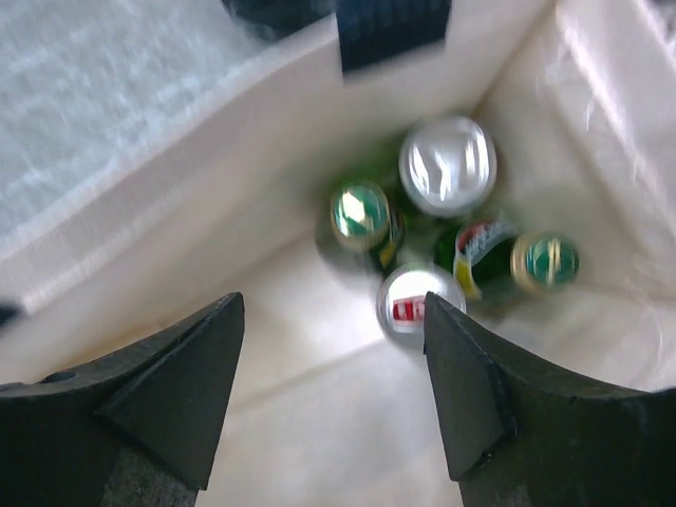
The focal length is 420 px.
The along-axis distance from the fingertips to the silver-topped can at (447, 158) works out to 11cm.
The gap from the gripper tips to the navy strap at (378, 31) is around 9cm.
From the fingertips, the distance to the bag at (568, 79) comes to 12cm.
The distance separating the bottle at (499, 264) from the fingertips is 13cm.
With respect to the fingers, the silver-topped can at (447, 158) is located on the right.
